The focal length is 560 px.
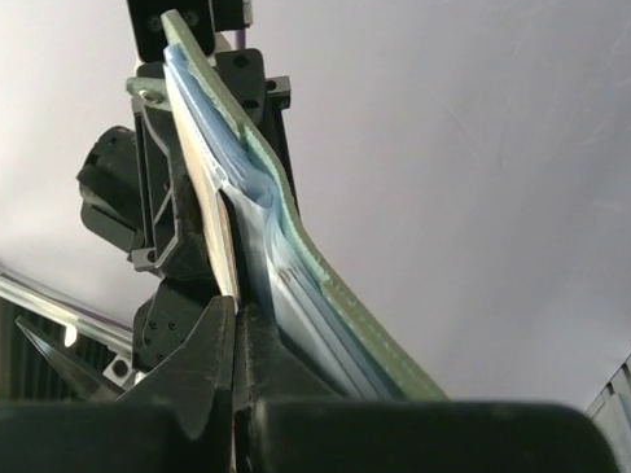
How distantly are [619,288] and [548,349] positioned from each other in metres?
0.103

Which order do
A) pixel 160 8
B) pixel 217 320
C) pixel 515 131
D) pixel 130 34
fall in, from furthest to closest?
1. pixel 130 34
2. pixel 515 131
3. pixel 160 8
4. pixel 217 320

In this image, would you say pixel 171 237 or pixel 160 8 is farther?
pixel 160 8

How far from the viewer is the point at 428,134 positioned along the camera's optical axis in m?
0.605

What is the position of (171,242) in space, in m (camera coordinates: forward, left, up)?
(0.215, 0.057, -0.003)

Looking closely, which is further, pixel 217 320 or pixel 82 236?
pixel 82 236

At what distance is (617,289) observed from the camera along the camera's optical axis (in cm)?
62.9

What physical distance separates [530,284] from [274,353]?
0.597m

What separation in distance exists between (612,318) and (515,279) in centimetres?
10.6

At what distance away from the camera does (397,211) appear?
2.124 ft

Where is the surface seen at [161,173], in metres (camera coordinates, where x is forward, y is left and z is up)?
(0.242, 0.068, 0.028)

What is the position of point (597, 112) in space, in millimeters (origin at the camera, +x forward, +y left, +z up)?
(561, -262, 117)

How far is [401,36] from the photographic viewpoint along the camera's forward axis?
0.570m

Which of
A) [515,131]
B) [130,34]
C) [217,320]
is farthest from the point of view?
[130,34]

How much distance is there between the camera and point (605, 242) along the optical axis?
0.611 meters

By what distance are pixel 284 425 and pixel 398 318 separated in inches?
26.84

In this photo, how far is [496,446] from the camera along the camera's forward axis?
1.34 inches

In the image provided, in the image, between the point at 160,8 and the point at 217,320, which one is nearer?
the point at 217,320

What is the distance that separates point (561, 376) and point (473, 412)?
2.369 ft

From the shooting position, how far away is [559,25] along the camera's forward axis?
539 mm

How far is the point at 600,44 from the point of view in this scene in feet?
1.766

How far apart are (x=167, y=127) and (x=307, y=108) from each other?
412mm

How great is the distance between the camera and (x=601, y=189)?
0.590 m
